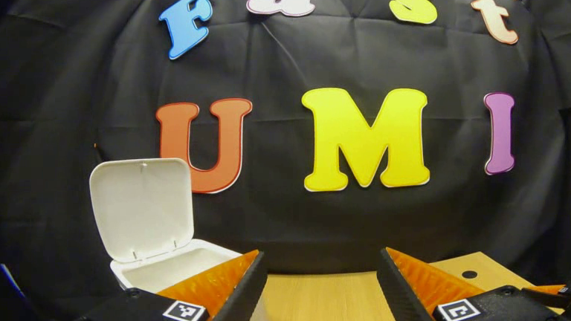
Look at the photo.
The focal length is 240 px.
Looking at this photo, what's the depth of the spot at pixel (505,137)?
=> 49.7 cm, roughly.
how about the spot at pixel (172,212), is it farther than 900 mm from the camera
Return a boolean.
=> false
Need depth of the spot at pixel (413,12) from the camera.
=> 56.7 cm from the camera.
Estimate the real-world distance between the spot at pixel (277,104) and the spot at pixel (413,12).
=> Just about 59.1 cm.
